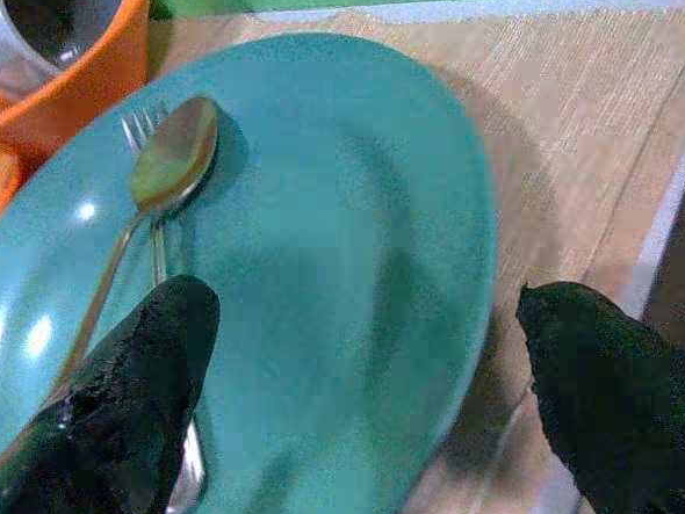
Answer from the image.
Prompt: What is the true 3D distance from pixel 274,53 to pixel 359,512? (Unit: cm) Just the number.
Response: 16.3

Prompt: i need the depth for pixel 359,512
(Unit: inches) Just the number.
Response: 3.9

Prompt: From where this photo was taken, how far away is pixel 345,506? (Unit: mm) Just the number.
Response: 101

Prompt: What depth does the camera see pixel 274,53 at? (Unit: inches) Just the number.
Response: 7.3

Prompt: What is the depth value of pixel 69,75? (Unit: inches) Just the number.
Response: 8.4

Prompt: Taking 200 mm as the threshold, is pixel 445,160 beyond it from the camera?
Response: No

